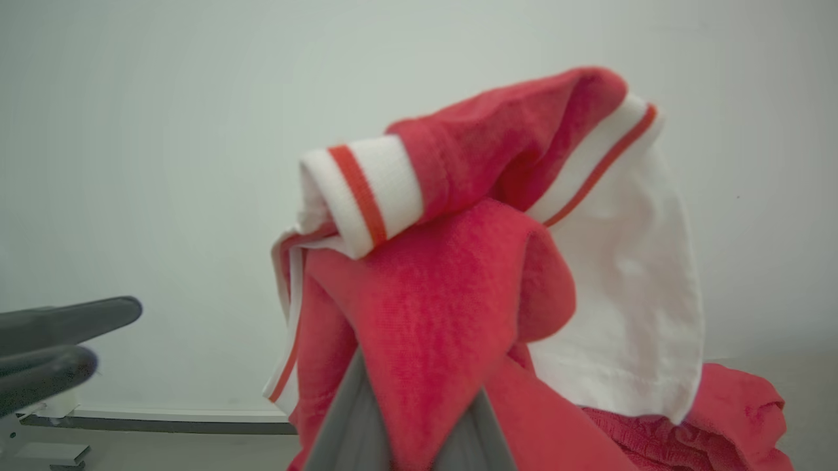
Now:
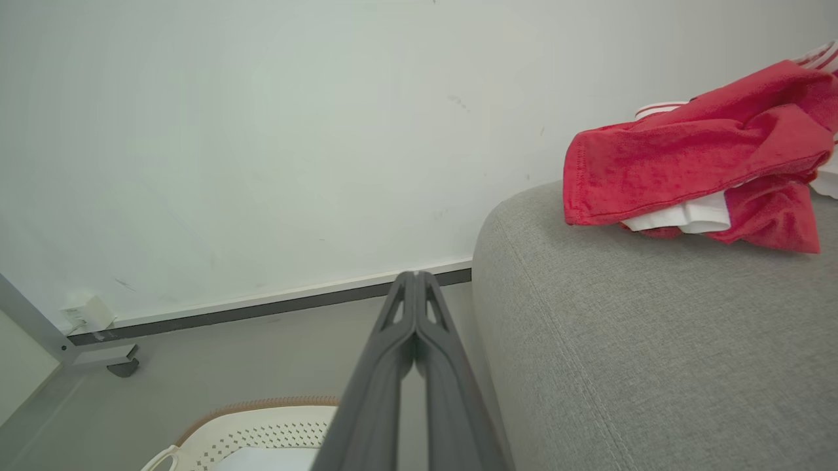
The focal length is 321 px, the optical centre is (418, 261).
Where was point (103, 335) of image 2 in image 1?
[58, 421]
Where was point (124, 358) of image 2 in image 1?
[71, 461]
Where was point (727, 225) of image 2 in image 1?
out of view
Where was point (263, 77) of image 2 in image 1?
[289, 221]
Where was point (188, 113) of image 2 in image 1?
[212, 237]
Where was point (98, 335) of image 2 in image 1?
[54, 420]
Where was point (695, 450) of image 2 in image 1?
out of view
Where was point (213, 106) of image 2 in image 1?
[237, 236]
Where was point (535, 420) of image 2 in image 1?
out of view
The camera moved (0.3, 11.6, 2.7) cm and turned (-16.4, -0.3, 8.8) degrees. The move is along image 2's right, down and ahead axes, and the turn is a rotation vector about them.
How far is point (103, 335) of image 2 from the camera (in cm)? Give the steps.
In image 1: (58, 421)
Lens distortion: too large to triangulate
Depth ~ 87.3 cm
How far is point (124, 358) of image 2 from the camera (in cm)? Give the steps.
In image 1: (71, 461)
Lens distortion: too large to triangulate
Depth ~ 73.9 cm
